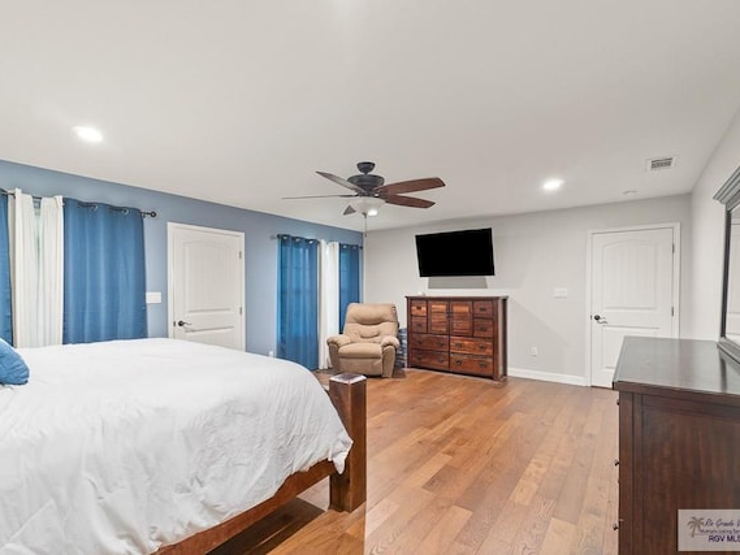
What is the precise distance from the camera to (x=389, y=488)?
2.38 meters

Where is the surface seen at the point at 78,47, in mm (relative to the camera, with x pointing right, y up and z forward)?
(-1214, 958, 1537)

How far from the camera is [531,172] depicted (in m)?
3.34

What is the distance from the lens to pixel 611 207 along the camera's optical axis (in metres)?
4.66

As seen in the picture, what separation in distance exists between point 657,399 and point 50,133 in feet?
11.5

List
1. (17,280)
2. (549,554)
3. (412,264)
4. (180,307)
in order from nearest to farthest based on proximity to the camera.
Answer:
(549,554)
(17,280)
(180,307)
(412,264)

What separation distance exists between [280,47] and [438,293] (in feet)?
15.7

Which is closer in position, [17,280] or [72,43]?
[72,43]

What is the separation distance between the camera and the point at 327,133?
244 centimetres

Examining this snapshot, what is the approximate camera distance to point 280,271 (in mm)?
5172

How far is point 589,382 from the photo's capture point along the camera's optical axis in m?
4.78

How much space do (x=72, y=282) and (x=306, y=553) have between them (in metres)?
2.94

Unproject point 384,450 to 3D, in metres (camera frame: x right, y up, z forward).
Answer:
(0.11, -1.33, 2.92)

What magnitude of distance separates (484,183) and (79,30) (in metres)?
3.18

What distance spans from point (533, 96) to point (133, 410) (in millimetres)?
2366

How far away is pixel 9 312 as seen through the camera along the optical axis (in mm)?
2835

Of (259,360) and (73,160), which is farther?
(73,160)

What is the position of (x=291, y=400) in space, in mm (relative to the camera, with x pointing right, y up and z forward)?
(-392, -617, 1879)

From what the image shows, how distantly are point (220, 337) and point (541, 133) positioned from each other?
12.7ft

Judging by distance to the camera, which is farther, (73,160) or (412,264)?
(412,264)

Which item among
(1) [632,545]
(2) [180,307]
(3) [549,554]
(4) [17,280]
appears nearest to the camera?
(1) [632,545]

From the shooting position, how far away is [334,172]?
322 cm

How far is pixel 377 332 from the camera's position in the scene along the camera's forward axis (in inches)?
223
